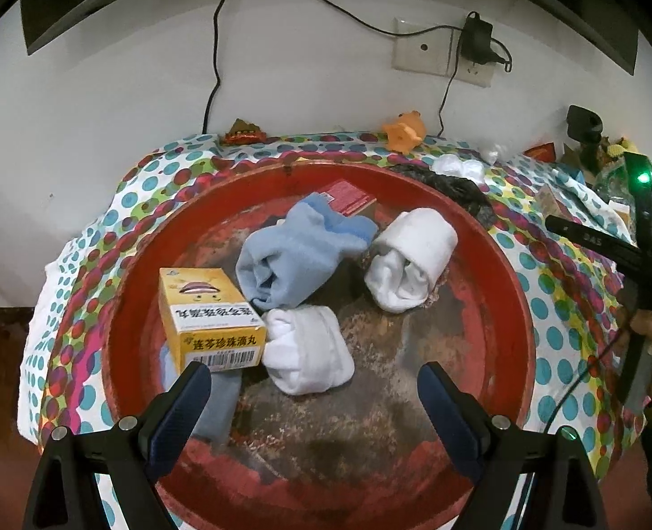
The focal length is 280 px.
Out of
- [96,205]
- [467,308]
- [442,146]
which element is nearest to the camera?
[467,308]

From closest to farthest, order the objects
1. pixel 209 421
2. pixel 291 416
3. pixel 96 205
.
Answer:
pixel 209 421 < pixel 291 416 < pixel 96 205

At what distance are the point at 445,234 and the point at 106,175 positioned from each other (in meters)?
0.59

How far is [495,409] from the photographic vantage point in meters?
0.15

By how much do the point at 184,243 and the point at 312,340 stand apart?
17.4 cm

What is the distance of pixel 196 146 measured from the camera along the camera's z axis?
0.35m

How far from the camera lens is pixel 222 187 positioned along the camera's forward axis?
0.843 ft

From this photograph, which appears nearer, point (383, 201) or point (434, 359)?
point (434, 359)

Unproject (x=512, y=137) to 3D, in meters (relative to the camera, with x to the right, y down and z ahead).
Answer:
(0.356, -0.252, 0.399)

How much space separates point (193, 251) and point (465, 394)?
10.01 inches

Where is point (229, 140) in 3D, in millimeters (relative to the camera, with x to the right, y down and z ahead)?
(-145, -194, 378)

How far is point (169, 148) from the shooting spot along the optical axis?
1.142 ft

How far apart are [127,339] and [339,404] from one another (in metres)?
0.17

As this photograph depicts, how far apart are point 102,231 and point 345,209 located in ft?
1.00

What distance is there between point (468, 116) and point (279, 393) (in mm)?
488

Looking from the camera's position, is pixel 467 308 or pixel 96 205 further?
pixel 96 205

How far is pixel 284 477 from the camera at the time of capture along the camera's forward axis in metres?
0.13

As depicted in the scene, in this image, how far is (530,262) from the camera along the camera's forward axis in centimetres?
24.6

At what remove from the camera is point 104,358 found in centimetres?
14.0

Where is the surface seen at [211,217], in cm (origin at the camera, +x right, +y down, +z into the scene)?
(-11.6, -5.0, 26.2)

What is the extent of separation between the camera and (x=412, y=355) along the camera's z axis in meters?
0.19

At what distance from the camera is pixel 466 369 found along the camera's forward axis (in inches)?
7.05

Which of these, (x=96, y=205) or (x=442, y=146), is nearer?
(x=442, y=146)
